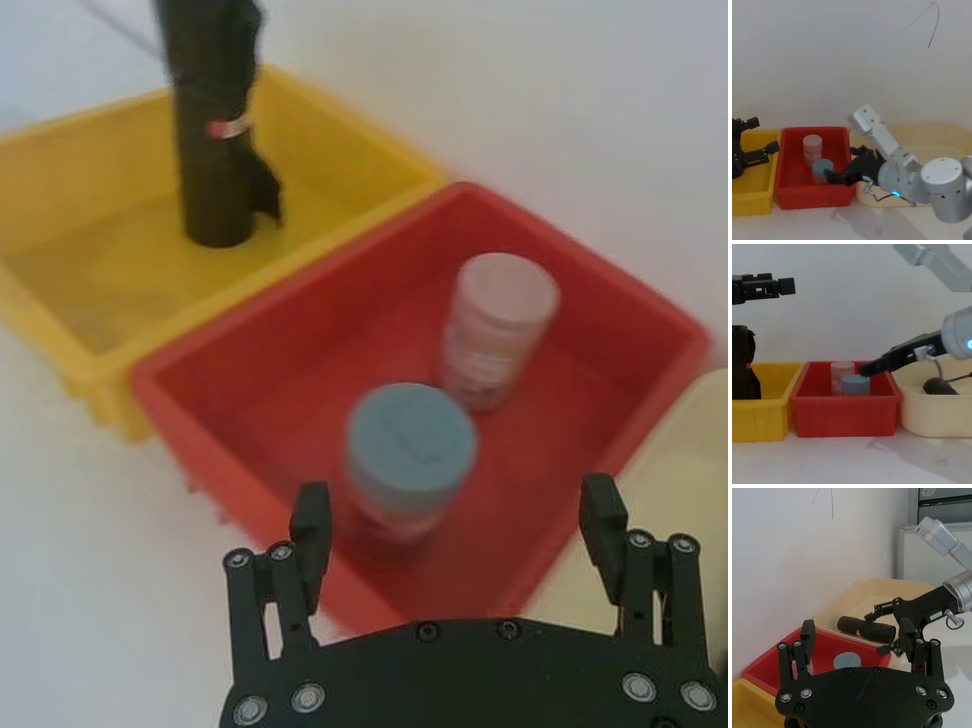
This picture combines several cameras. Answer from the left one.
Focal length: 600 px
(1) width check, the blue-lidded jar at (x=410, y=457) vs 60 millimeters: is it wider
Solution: No
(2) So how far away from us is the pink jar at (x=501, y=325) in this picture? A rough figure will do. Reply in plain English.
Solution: Close to 285 millimeters.
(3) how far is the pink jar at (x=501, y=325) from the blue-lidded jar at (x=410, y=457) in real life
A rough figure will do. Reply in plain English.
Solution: Looks like 92 millimeters.
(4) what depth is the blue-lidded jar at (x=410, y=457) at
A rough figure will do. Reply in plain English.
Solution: Depth: 222 millimeters.
